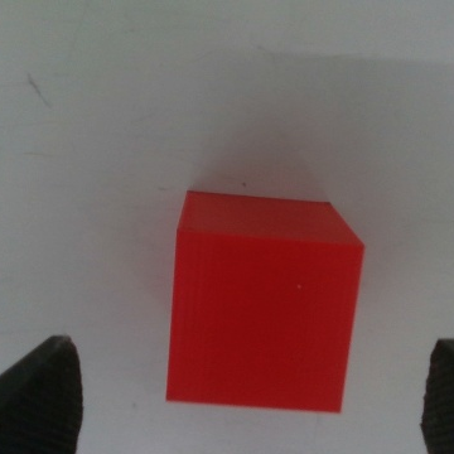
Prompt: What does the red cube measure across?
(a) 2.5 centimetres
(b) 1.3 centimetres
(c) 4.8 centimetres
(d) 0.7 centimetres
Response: c

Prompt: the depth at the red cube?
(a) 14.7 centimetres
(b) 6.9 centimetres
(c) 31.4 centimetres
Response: a

